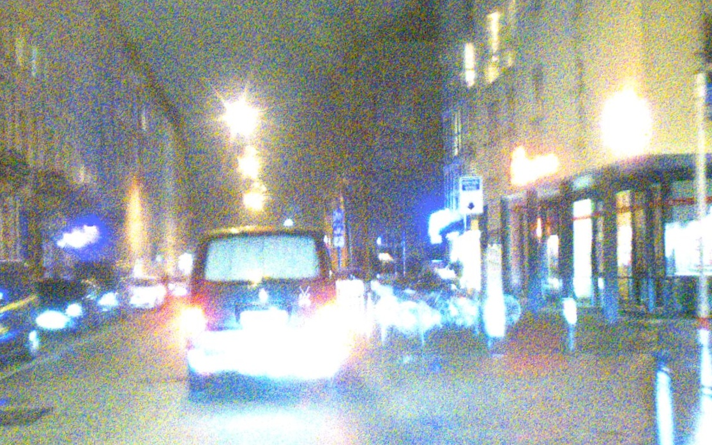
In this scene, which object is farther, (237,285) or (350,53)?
(350,53)

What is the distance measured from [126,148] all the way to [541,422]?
60.5 meters

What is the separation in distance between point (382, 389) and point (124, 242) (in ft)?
182

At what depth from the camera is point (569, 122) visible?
24.8m

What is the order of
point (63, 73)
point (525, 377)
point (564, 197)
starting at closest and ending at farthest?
point (525, 377) < point (564, 197) < point (63, 73)

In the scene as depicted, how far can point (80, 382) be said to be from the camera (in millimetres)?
14202

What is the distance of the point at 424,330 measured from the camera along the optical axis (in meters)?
23.1

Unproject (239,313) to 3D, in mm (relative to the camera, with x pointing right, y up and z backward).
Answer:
(-1315, -977, -11538)

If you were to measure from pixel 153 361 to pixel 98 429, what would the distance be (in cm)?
748

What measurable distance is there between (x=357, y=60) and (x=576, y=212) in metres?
18.6

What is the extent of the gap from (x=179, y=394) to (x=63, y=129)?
122ft

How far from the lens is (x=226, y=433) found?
9.35 metres

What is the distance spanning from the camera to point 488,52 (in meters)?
33.7

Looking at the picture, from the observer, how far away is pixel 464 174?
2155cm

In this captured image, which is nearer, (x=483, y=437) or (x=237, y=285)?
(x=483, y=437)

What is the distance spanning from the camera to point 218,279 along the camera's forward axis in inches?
456

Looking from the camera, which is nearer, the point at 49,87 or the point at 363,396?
the point at 363,396

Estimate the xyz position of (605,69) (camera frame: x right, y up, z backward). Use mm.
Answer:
(5229, 3066, -22193)

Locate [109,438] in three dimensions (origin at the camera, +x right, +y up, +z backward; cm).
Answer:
(-228, -190, -937)

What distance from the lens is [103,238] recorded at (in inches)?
2297

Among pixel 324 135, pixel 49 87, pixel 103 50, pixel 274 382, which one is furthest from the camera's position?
pixel 103 50

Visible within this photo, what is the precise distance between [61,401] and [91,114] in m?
45.0

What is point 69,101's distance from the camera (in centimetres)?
4961
